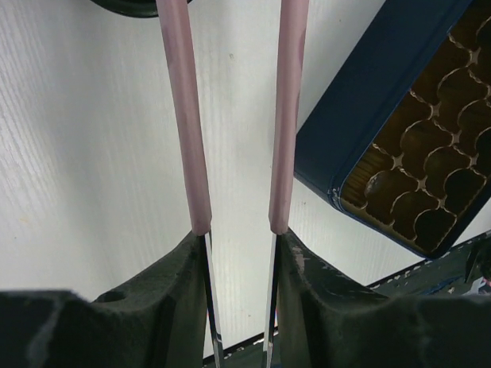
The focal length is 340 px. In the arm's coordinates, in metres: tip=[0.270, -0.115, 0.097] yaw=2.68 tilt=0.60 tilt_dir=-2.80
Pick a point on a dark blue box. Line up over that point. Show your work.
Dark blue box: pixel (435, 108)
Going straight down, the gripper lands at: (183, 155)
Offset right in the image ≈ 0.166 m
Offset up in the image ≈ 0.022 m
Image right, in the arm's axes = (cos(yaw), sin(yaw)) = (cos(2.68), sin(2.68)) = (-0.895, 0.445)
Image up, in the arm's axes = (-sin(yaw), cos(yaw)) = (-0.445, -0.895)
Move = offset right × image right + offset up × image up = 0.166 × (-0.895, 0.445) + 0.022 × (-0.445, -0.895) = (-0.158, 0.054) m
New position = tip + move = (0.270, -0.115) + (-0.158, 0.054) = (0.112, -0.061) m
Distance to move = √((-0.158)² + 0.054²) = 0.167 m
Lined up before moving (within 0.02 m)? 0.167 ≥ 0.02, so no
